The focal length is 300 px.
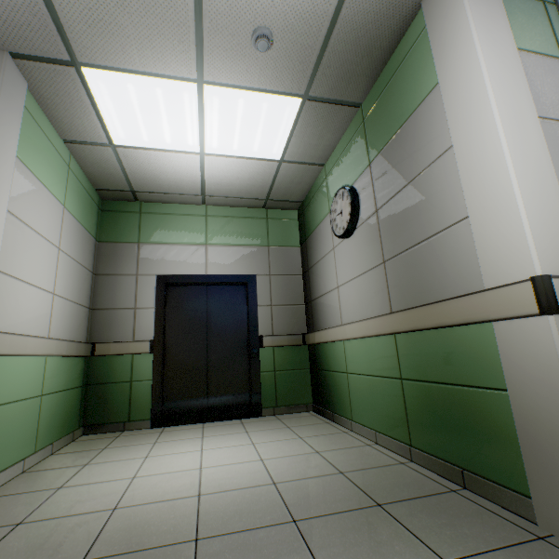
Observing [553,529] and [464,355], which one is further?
[464,355]

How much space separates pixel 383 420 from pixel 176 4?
366cm

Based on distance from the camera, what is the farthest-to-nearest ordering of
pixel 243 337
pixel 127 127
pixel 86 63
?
pixel 243 337 → pixel 127 127 → pixel 86 63

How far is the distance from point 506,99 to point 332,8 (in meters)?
1.41

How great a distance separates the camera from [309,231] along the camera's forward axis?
464 cm

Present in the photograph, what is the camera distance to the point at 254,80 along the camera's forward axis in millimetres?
2725

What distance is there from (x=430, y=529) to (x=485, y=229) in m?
1.57

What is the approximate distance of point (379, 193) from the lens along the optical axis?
2752mm

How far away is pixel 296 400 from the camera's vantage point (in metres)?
4.44

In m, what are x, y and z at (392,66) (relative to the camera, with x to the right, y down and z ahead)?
(0.97, -1.81, 2.57)

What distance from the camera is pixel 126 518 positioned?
167 cm

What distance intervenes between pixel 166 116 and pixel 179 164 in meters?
0.78

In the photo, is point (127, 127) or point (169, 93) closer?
point (169, 93)

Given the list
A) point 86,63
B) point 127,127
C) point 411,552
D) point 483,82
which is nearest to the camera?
point 411,552

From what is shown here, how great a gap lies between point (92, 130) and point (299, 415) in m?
4.32

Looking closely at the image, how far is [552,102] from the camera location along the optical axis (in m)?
1.82

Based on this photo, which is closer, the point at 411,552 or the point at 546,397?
the point at 411,552

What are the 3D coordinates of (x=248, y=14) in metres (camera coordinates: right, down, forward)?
(-0.23, -1.94, 2.20)

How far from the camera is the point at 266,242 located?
4966 mm

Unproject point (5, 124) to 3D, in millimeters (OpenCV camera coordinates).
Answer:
(-2134, -1206, 2301)

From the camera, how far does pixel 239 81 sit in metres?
2.72

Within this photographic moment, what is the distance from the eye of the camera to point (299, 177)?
4.26 metres

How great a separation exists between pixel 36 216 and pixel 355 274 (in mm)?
3168
